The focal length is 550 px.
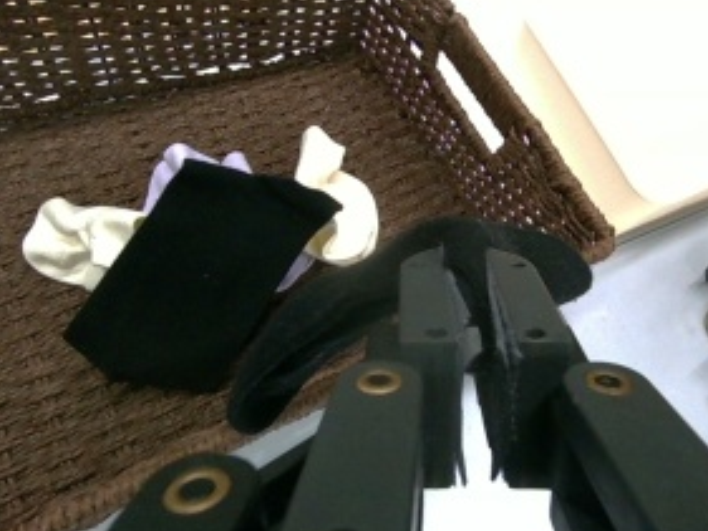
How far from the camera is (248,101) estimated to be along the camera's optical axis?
0.414m

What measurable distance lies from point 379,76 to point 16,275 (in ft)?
0.947

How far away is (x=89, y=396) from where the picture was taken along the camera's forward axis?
0.322 m

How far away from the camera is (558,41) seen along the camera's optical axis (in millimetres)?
483

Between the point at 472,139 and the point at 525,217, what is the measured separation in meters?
0.065

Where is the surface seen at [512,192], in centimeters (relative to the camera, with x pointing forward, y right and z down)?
(34.3, 10.2, -4.7)

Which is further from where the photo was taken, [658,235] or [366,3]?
[658,235]

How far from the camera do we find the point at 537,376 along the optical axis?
7.6 cm

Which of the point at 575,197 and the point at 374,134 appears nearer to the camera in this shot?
the point at 575,197

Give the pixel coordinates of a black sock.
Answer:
(298, 343)

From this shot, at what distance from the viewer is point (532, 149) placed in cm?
30.9

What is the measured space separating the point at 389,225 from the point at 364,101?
0.359 ft

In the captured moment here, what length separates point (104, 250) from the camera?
297 mm

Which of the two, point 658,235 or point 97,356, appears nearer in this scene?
point 97,356

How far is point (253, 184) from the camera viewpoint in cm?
30.6

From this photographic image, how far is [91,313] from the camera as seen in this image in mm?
285

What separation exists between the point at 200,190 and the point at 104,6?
134mm

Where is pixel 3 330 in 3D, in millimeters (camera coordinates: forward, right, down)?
(329, -196, 37)
